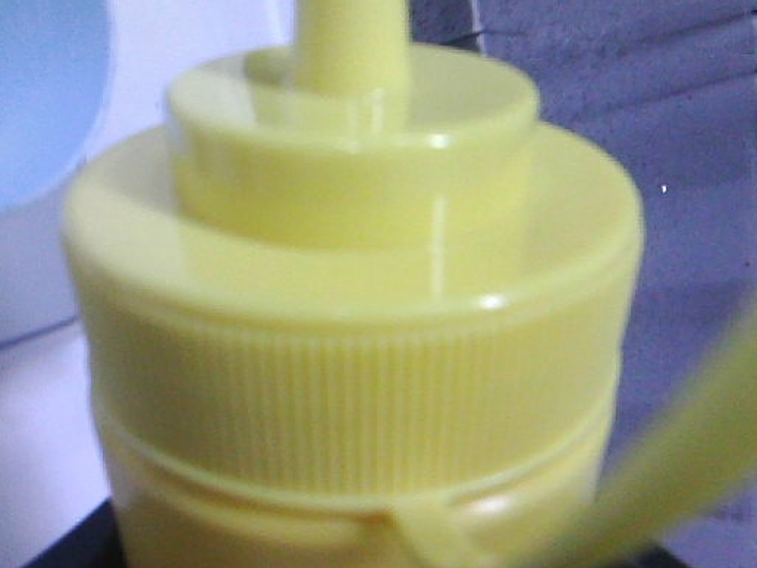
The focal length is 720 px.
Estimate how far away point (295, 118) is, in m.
0.07
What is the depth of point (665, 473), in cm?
6.8
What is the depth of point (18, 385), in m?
0.25
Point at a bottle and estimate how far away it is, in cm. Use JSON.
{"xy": [355, 273], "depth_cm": 6.1}
